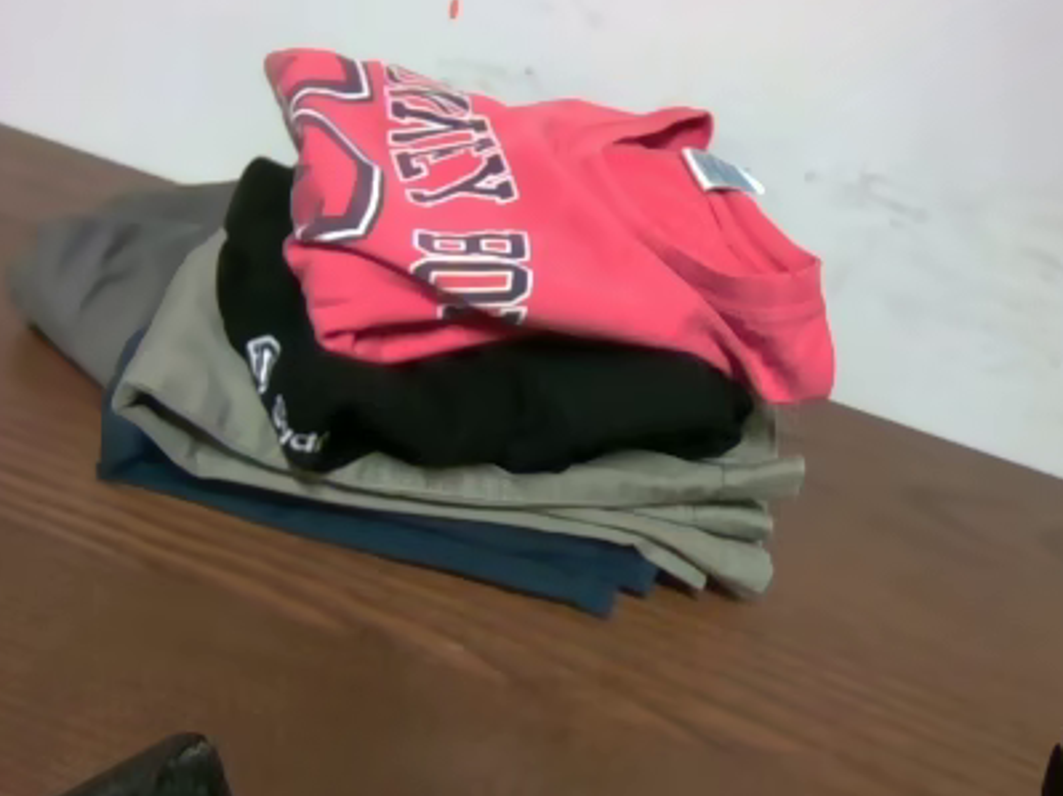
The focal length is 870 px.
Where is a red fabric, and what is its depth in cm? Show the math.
Pixel: (494, 216)
Endpoints: (293, 200), (802, 251)
Span in pixels = √((802 - 293)² + (251 - 200)²) = 512 px
Physical span ≈ 21.4 cm
Depth = focal length × physical span / span in pixels = 870 × 21.4 / 512 = 36.4 cm
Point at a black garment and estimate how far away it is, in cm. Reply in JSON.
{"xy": [536, 403], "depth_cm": 34.0}
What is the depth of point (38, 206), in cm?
51.2
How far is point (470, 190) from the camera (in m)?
0.348
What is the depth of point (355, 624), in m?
0.318
